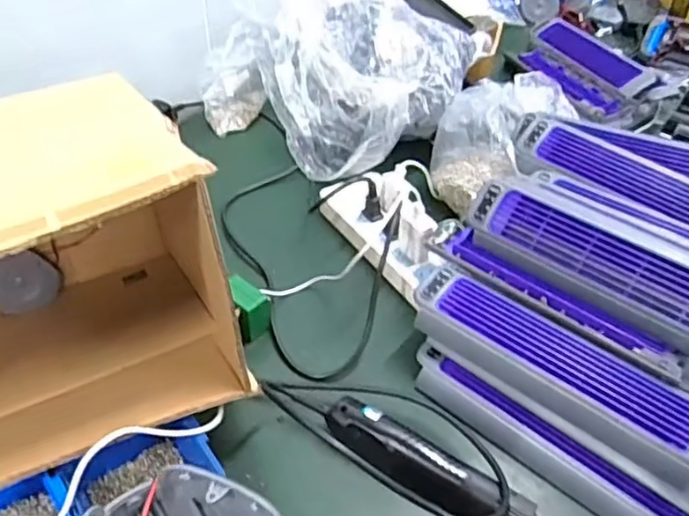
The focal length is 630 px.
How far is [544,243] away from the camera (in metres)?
0.650

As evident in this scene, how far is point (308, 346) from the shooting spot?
735 mm

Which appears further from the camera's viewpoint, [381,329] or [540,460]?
[381,329]

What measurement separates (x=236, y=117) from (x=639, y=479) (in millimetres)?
757

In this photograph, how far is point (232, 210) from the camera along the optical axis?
2.788 ft

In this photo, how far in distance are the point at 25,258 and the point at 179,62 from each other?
1.307ft

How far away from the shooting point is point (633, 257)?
1.978ft

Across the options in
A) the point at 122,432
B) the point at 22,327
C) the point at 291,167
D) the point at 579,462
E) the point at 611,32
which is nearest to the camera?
the point at 122,432

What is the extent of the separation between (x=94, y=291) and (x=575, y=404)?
1.741 feet

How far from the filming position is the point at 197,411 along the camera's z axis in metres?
0.538

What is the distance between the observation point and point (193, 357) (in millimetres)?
615

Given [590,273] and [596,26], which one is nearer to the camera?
[590,273]

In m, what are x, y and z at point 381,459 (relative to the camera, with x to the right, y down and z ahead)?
(0.034, 0.182, 0.570)

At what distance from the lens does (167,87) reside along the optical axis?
0.946m

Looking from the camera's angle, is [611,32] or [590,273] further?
[611,32]

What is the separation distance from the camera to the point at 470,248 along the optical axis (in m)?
0.686

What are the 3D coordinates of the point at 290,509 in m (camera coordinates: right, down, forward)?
(-0.048, 0.224, 0.557)

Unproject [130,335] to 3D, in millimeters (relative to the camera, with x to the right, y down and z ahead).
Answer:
(-231, 83, 678)

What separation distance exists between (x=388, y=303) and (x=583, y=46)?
72.9 cm

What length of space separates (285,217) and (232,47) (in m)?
0.333

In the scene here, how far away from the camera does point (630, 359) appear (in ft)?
1.913

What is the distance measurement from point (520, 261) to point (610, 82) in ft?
1.988

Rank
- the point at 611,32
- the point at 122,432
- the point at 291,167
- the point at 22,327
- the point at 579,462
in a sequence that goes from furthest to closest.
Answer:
the point at 611,32 > the point at 291,167 > the point at 22,327 > the point at 579,462 > the point at 122,432
